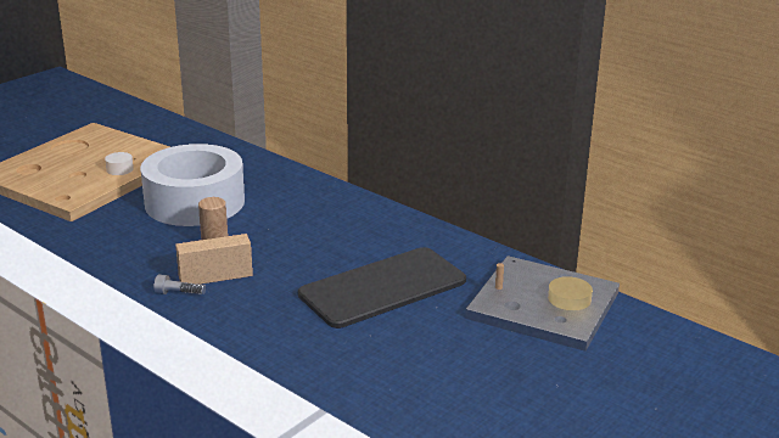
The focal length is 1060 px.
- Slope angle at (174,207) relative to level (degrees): 90°
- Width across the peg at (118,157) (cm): 3 centimetres
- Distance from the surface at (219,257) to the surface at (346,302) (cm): 14 centimetres
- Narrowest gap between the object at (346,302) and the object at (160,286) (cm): 9 centimetres
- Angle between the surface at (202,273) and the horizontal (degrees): 90°
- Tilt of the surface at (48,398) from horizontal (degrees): 90°
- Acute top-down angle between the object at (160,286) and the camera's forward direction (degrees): 79°
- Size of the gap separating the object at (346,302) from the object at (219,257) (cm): 6 centimetres
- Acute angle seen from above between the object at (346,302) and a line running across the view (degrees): 34°
